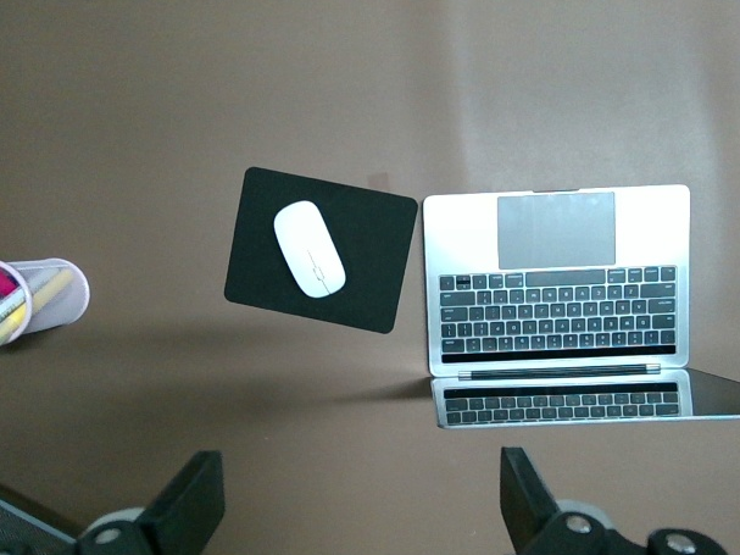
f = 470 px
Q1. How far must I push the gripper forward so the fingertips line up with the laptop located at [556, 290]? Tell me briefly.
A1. The laptop located at [556, 290]: 38.3cm.

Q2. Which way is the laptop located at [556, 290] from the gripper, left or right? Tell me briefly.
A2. My answer: right.

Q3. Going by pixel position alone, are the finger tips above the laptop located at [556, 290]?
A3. No.

